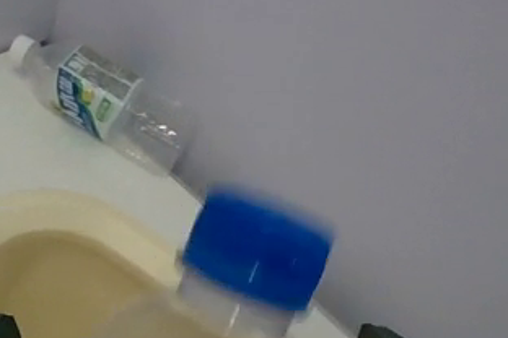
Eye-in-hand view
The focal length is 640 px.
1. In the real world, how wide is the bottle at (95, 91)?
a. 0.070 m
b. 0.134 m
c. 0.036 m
a. 0.070 m
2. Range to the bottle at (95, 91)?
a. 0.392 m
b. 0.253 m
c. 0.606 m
c. 0.606 m
